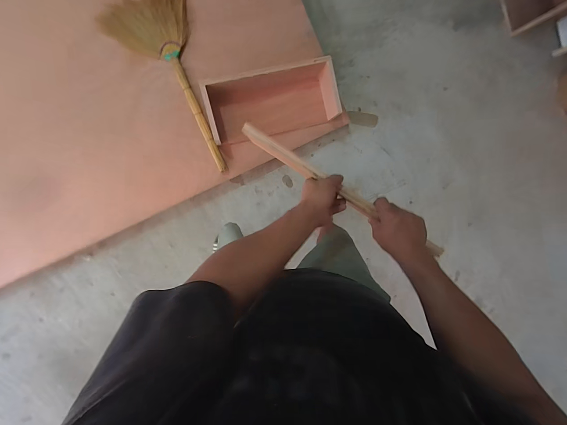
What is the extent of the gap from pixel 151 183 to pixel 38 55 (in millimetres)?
673

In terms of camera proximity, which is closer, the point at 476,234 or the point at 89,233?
the point at 89,233

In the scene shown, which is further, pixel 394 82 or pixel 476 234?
pixel 476 234

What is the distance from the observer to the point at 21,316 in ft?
3.944

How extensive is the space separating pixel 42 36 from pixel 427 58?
65.96 inches

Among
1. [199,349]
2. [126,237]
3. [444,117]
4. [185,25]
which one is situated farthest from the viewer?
[444,117]

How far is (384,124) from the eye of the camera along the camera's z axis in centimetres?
133.9

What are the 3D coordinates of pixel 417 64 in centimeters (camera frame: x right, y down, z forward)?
(63.7, -70.2, 125.9)

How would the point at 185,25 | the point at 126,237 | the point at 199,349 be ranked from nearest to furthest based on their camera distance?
the point at 199,349 → the point at 185,25 → the point at 126,237

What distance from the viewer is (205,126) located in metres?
1.101

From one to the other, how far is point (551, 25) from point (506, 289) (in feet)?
4.704

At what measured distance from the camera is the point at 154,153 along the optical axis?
3.749 ft

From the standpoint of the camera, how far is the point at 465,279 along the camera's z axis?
4.982 ft

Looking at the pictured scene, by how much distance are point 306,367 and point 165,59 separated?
1.246 meters

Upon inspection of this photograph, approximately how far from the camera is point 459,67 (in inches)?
50.39

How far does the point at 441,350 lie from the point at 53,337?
164.8cm

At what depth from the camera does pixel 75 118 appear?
3.637 feet

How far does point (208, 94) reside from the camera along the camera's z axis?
1.004 m

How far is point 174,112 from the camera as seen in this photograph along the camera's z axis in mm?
1096

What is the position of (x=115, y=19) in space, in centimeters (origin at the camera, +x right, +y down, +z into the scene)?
(-68.0, -78.2, 107.3)

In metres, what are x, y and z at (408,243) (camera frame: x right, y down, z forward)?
(0.226, 0.055, 0.480)

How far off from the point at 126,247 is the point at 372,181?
1.243m

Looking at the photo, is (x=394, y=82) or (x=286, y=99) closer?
(x=286, y=99)
